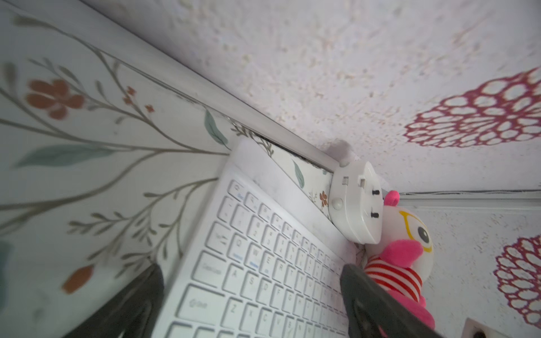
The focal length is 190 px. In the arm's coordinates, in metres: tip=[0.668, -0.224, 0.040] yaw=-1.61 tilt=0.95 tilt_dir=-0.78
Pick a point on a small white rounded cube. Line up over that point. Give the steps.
Small white rounded cube: pixel (357, 204)
Where the gripper would land: (230, 263)
Gap right in the image ≈ 0.154 m
Gap up in the image ≈ 0.031 m
Image right, in the arm's axes = (cos(yaw), sin(yaw)) = (cos(-1.61), sin(-1.61)) = (-0.039, -0.999)
Image up, in the arm's axes = (-sin(yaw), cos(yaw)) = (0.999, -0.039)
Move = gap right × image right + gap up × image up = 0.154 × (-0.039, -0.999) + 0.031 × (0.999, -0.039) = (0.025, -0.155) m
Goal = tip + move = (0.668, -0.224) + (0.025, -0.155) = (0.693, -0.379) m
Distance to move = √(0.025² + (-0.155)²) = 0.157 m
Already lined up (within 0.02 m)? 0.157 ≥ 0.02, so no
